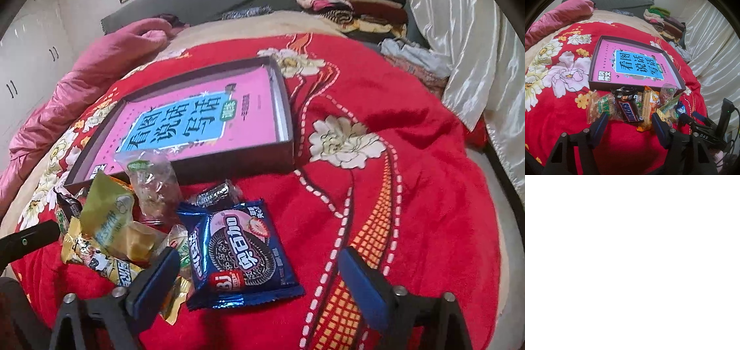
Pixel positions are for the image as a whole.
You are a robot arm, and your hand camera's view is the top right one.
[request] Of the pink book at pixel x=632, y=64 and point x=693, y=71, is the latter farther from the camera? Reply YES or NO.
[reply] YES
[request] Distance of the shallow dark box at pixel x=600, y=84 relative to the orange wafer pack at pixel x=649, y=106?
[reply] 105 mm
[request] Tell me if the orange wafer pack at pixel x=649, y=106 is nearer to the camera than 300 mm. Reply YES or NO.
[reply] YES
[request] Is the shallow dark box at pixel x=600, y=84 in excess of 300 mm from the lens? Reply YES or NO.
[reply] NO
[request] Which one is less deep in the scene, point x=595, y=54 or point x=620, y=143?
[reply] point x=620, y=143
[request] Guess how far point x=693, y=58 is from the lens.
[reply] 1114 mm
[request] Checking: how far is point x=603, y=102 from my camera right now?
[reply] 132 mm
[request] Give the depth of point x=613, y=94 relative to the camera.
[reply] 142 mm
